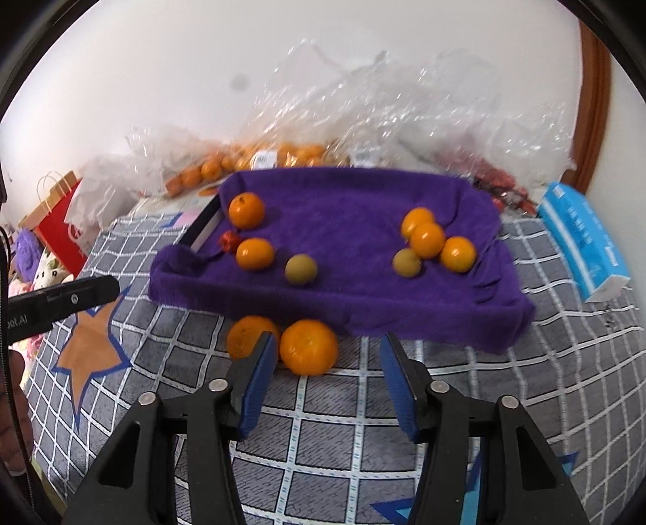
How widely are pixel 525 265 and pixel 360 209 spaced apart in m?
0.21

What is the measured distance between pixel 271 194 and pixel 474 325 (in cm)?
28.5

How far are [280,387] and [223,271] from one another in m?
0.13

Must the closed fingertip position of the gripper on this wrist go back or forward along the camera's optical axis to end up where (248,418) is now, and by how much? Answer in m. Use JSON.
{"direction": "back", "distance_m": 0.061}

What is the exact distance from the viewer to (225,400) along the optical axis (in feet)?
0.23

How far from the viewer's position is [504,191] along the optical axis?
276mm

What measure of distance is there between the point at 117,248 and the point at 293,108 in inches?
14.38

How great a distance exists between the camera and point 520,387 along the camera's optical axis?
0.13 meters

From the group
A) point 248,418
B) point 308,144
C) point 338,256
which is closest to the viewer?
point 248,418

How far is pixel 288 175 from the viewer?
1.029ft

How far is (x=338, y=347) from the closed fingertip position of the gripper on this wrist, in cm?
5.7

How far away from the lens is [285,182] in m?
0.32

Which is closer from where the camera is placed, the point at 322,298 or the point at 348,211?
the point at 322,298

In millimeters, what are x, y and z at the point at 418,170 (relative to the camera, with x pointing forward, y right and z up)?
(309, 127, 146)

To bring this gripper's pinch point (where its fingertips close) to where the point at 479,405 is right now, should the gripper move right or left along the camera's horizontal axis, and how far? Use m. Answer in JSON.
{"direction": "right", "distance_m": 0.052}

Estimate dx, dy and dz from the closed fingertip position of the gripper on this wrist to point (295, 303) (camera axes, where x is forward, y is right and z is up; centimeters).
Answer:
(4.7, -2.4, 1.6)

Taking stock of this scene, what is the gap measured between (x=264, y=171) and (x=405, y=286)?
24.4 cm

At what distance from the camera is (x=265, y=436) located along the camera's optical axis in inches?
5.48

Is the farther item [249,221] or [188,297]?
[249,221]

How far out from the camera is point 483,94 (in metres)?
0.29

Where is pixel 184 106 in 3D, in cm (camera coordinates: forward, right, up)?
(37.2, -30.3, 35.6)

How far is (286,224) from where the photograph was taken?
0.28m

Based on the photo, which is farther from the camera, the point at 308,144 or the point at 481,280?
the point at 308,144

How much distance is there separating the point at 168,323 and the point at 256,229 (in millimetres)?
144

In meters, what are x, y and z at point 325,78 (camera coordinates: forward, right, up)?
(0.289, -0.004, 0.296)

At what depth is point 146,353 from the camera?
0.592 ft

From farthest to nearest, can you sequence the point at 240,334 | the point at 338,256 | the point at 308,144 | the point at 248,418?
the point at 308,144 > the point at 338,256 > the point at 240,334 > the point at 248,418
